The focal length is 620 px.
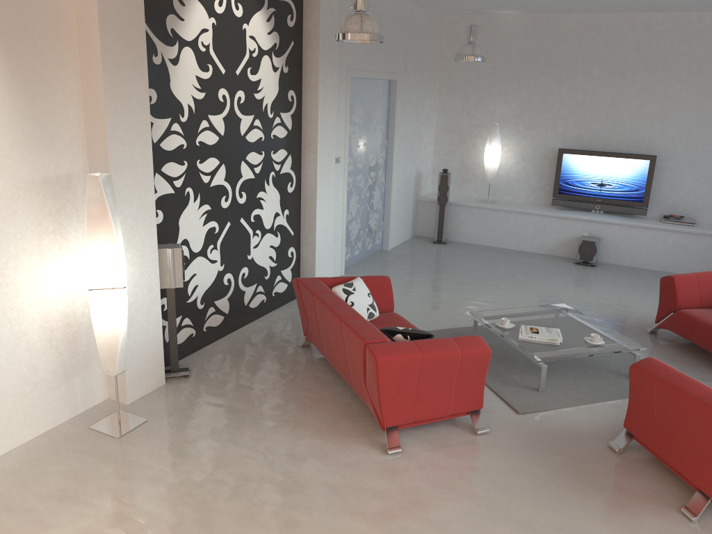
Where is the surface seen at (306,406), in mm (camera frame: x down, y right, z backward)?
(1070, -376, -4733)

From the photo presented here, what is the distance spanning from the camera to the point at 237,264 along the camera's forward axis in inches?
235

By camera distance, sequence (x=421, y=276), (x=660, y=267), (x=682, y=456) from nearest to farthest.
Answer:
(x=682, y=456) < (x=421, y=276) < (x=660, y=267)

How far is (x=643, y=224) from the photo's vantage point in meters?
8.69

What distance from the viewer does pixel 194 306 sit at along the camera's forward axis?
548cm

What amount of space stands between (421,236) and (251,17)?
17.7 feet

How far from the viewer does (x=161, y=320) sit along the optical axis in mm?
4842

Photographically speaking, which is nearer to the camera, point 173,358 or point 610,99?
point 173,358

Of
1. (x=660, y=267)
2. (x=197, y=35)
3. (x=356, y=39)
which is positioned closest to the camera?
(x=356, y=39)

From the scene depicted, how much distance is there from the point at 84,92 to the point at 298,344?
2848mm

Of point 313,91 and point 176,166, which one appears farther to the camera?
point 313,91

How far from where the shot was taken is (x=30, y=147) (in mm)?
3830

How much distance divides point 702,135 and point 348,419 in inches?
278

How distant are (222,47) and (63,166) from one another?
6.20ft

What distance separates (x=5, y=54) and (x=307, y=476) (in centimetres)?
311

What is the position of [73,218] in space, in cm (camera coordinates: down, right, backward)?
(-33, -192, -420)

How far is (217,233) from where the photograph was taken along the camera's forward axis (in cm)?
562

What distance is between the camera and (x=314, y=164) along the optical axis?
665cm

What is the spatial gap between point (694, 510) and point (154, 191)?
13.5ft

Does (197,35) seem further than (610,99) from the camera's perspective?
No

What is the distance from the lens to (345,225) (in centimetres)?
789

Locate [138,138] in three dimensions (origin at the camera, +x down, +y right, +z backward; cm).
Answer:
(-91, -153, -434)

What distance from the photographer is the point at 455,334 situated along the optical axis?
6.20 m
